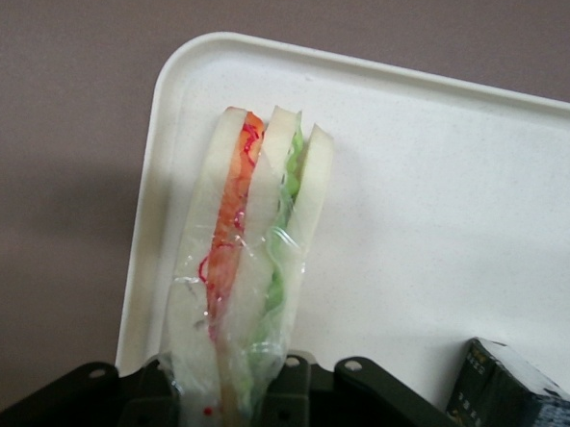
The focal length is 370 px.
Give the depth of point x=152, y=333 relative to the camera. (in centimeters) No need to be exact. 21 centimeters, roughly.
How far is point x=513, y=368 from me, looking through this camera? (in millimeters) Depth: 184 millimeters.
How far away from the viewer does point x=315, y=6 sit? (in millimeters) The depth is 190 millimeters.
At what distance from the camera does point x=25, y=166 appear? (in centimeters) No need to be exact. About 20 centimeters from the camera.
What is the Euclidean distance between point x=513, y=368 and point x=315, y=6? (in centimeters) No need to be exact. I'd say 21 centimeters.
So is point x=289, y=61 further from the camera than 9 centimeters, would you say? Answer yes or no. Yes
